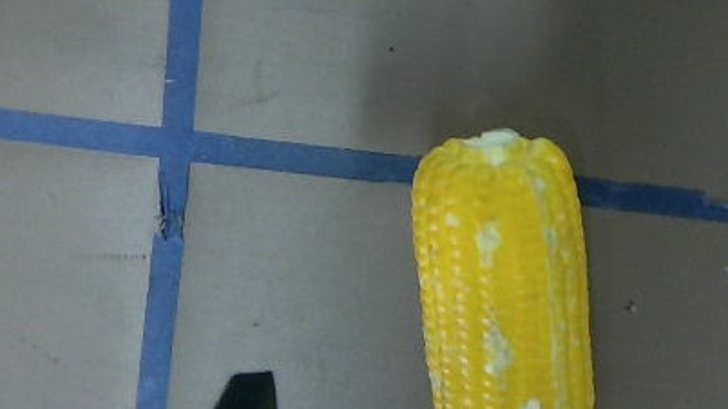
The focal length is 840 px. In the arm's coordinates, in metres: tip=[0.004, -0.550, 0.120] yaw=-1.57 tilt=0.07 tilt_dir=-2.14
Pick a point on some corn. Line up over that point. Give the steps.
Corn: at (498, 239)
Spot straight below the gripper: (490, 257)
Error right in the picture ≈ 0.003 m
Error up in the picture ≈ 0.005 m
Picture right, in the arm's axes = (cos(yaw), sin(yaw)) = (cos(-1.57), sin(-1.57)) = (0.001, -1.000)
Picture up, in the arm's axes = (-sin(yaw), cos(yaw)) = (1.000, 0.001)
Move = error right × picture right + error up × picture up = 0.003 × (0.001, -1.000) + 0.005 × (1.000, 0.001) = (0.005, -0.003) m
Target = tip + move = (0.004, -0.550) + (0.005, -0.003) = (0.009, -0.553) m
Distance to move = √(0.005² + (-0.003)²) = 0.006 m
Lined up before the move (within 0.02 m)? 0.006 < 0.02, so yes
